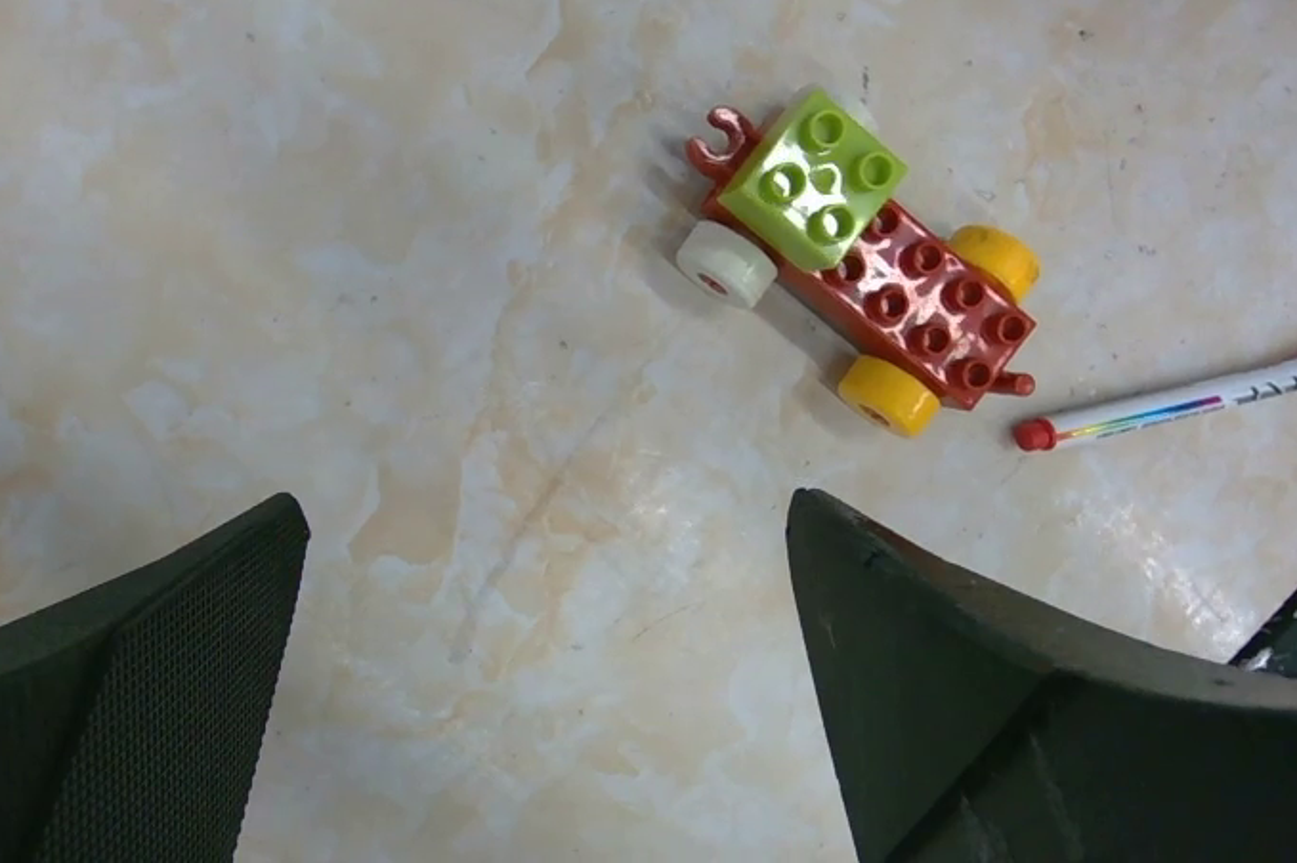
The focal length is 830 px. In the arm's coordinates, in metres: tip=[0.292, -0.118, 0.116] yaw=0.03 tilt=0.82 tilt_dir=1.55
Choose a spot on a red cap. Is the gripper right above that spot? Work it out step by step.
Red cap: pixel (1036, 434)
Spot straight below the gripper: (528, 452)
Error right in the picture ≈ 0.159 m
Error up in the picture ≈ 0.005 m
Picture right, in the arm's axes = (cos(yaw), sin(yaw)) = (cos(0.03), sin(0.03)) = (1.000, 0.030)
Picture up, in the arm's axes = (-sin(yaw), cos(yaw)) = (-0.030, 1.000)
Move = error right · picture right + error up · picture up = 0.159 · (1.000, 0.030) + 0.005 · (-0.030, 1.000) = (0.159, 0.010) m
New position = tip + move = (0.292, -0.118) + (0.159, 0.010) = (0.451, -0.108) m
Distance to move = √(0.159² + 0.010²) = 0.159 m
Lined up (within 0.02 m)? 0.159 ≥ 0.02, so no
